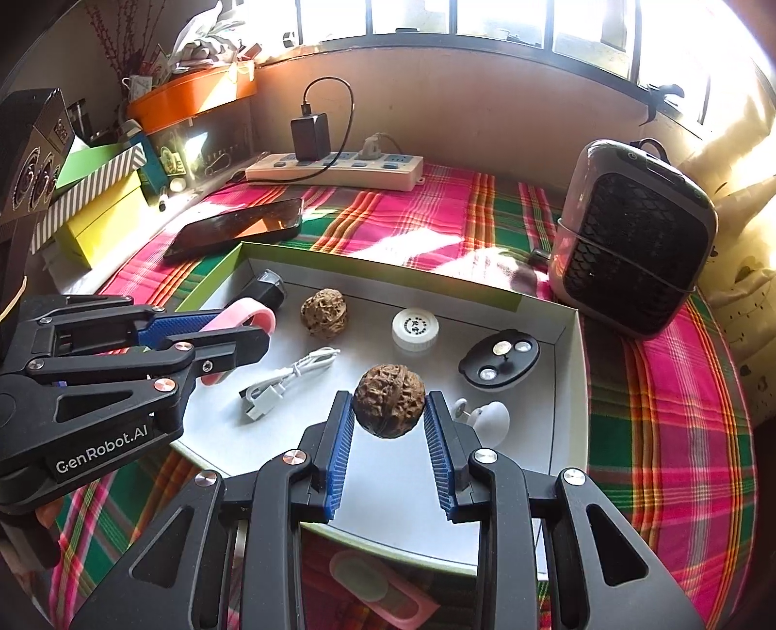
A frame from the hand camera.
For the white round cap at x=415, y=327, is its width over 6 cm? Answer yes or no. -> No.
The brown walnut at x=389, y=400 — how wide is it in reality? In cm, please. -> 2.6 cm.
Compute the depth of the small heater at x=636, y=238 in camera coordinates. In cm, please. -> 13.2 cm.
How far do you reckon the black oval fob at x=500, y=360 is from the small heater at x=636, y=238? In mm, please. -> 122 mm.
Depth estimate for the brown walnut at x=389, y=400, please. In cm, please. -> 10.6 cm.
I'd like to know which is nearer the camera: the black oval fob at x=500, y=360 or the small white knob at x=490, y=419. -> The small white knob.
